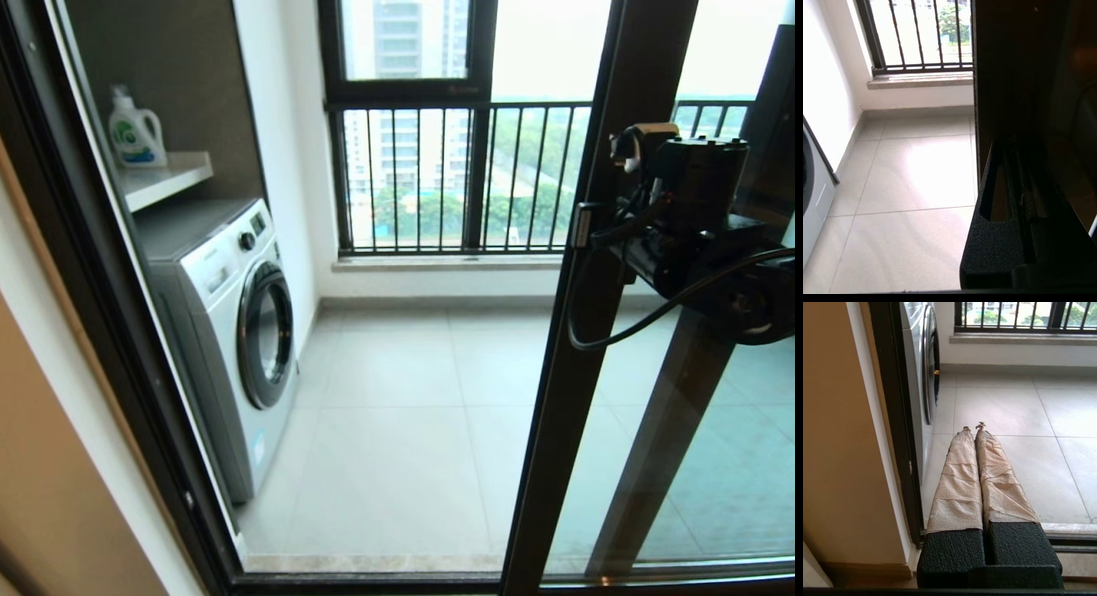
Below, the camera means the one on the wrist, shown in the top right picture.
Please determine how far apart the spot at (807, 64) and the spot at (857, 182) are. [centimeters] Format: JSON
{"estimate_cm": 64.1}

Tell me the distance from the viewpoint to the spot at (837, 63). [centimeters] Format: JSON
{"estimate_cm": 165.4}

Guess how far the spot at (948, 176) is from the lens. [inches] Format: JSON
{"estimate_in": 59.1}

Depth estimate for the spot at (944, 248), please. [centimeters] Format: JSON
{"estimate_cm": 118.9}

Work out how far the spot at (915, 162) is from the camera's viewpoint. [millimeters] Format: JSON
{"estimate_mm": 1608}

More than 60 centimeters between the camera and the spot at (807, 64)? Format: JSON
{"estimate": true}

